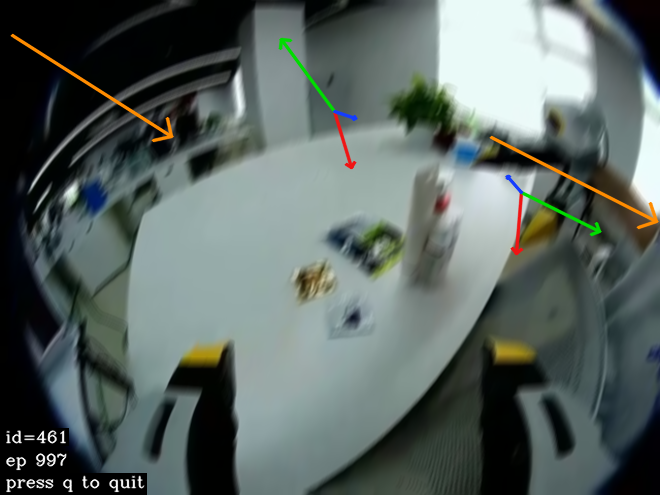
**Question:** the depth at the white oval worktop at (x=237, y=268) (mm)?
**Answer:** I'd estimate 381 mm.

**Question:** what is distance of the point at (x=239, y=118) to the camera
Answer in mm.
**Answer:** I'd say 3633 mm.

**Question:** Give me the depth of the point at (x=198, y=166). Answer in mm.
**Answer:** The camera is 2264 mm from the point at (x=198, y=166).

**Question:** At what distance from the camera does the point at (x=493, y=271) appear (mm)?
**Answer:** Depth: 351 mm.

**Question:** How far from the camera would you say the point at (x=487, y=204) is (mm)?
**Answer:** Maybe 536 mm.

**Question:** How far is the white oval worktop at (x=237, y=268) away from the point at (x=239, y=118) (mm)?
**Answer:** The distance is about 4955 mm.

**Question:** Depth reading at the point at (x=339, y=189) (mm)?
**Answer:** Around 598 mm.

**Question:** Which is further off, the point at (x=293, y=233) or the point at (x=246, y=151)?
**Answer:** That would be the point at (x=246, y=151).

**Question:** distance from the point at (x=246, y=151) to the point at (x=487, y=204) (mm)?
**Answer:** It comes to 3119 mm.

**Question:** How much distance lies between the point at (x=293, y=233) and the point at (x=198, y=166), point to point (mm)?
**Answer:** Around 2897 mm.

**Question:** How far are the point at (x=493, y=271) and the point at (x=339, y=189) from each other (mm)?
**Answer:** Estimated: 443 mm.

